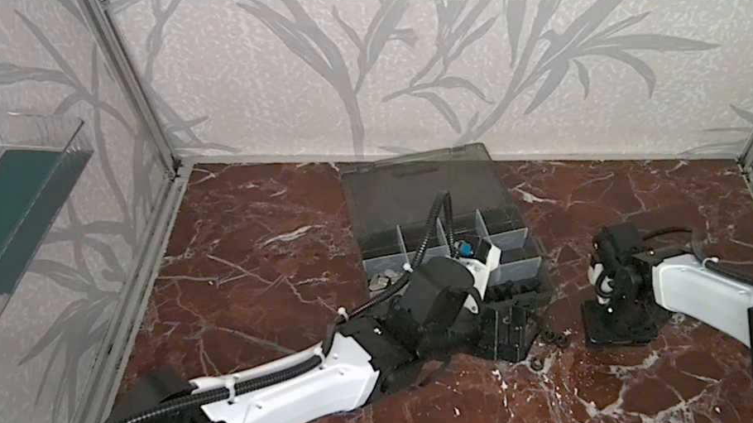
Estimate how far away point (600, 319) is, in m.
0.895
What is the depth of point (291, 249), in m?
1.102
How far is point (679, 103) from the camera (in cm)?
119.2
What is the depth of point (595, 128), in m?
1.238
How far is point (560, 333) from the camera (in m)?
0.989
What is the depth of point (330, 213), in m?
1.154
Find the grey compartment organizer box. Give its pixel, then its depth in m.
(389, 230), 1.055 m
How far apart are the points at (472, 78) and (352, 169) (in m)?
0.302
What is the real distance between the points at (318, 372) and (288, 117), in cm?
76.0
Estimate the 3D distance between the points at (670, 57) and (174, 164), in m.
0.997
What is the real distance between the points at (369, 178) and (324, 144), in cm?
12.2
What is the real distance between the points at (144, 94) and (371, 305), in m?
0.719
